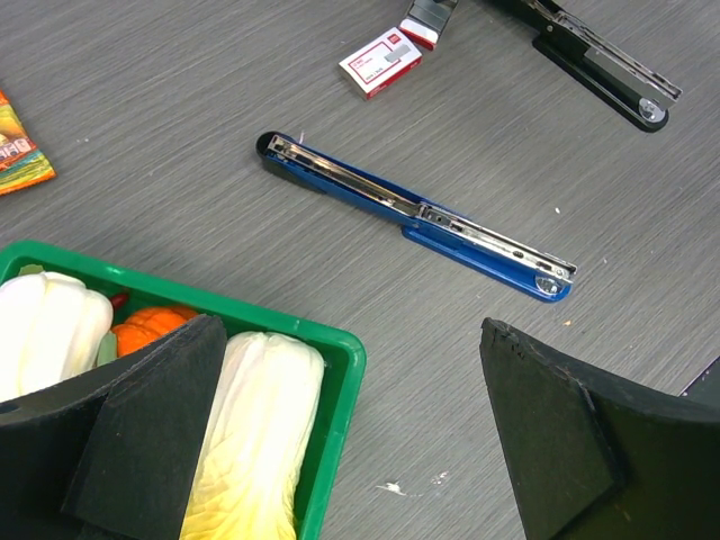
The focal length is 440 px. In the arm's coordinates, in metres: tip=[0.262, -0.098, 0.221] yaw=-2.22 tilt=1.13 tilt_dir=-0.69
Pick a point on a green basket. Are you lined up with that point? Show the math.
Green basket: pixel (341, 349)
Spot straight below the gripper: (330, 355)
Error right in the picture ≈ 0.006 m
Error up in the picture ≈ 0.003 m
Picture right, in the arm's axes = (cos(yaw), sin(yaw)) = (cos(-2.22), sin(-2.22)) = (-0.605, -0.797)
Picture up, in the arm's axes = (-sin(yaw), cos(yaw)) = (0.797, -0.605)
Move = error right × picture right + error up × picture up = 0.006 × (-0.605, -0.797) + 0.003 × (0.797, -0.605) = (-0.001, -0.007) m
Target = tip + move = (0.262, -0.098) + (-0.001, -0.007) = (0.261, -0.105) m
Length of the move = √((-0.001)² + (-0.007)²) = 0.007 m
Lined up (within 0.02 m)? 0.007 < 0.02, so yes
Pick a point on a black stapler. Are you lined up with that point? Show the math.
Black stapler: pixel (641, 95)
Spot straight below the gripper: (330, 355)
Error right in the picture ≈ 0.294 m
Error up in the picture ≈ 0.249 m
Picture right, in the arm's axes = (cos(yaw), sin(yaw)) = (cos(-2.22), sin(-2.22)) = (-0.605, -0.797)
Picture up, in the arm's axes = (-sin(yaw), cos(yaw)) = (0.797, -0.605)
Move = error right × picture right + error up × picture up = 0.294 × (-0.605, -0.797) + 0.249 × (0.797, -0.605) = (0.021, -0.385) m
Target = tip + move = (0.262, -0.098) + (0.021, -0.385) = (0.283, -0.483) m
Length of the move = √(0.021² + (-0.385)²) = 0.386 m
Lined up (within 0.02 m)? 0.386 ≥ 0.02, so no
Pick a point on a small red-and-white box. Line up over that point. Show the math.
Small red-and-white box: pixel (388, 56)
Spot straight below the gripper: (330, 355)
Error right in the picture ≈ 0.049 m
Error up in the picture ≈ 0.269 m
Picture right, in the arm's axes = (cos(yaw), sin(yaw)) = (cos(-2.22), sin(-2.22)) = (-0.605, -0.797)
Picture up, in the arm's axes = (-sin(yaw), cos(yaw)) = (0.797, -0.605)
Move = error right × picture right + error up × picture up = 0.049 × (-0.605, -0.797) + 0.269 × (0.797, -0.605) = (0.185, -0.202) m
Target = tip + move = (0.262, -0.098) + (0.185, -0.202) = (0.447, -0.300) m
Length of the move = √(0.185² + (-0.202)²) = 0.274 m
Lined up to begin with (within 0.02 m)? 0.274 ≥ 0.02, so no
